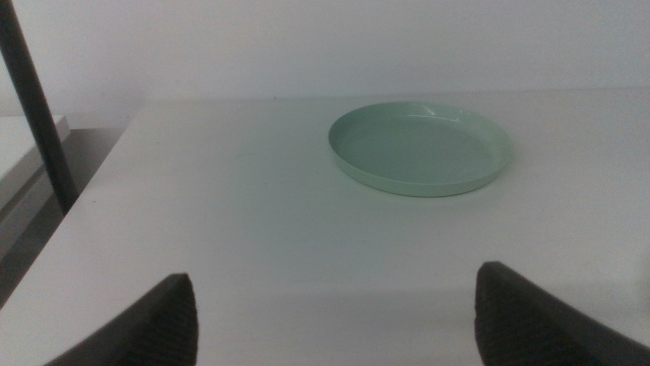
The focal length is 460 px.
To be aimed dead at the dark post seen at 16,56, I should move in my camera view up.
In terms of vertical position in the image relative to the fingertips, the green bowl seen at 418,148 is further up.
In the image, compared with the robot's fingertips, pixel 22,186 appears higher.
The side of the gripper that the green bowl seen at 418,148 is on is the right.
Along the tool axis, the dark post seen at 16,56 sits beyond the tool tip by 27.0 centimetres.
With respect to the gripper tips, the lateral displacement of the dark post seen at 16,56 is 24.3 centimetres left.
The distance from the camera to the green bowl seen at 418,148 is 50.1 centimetres.
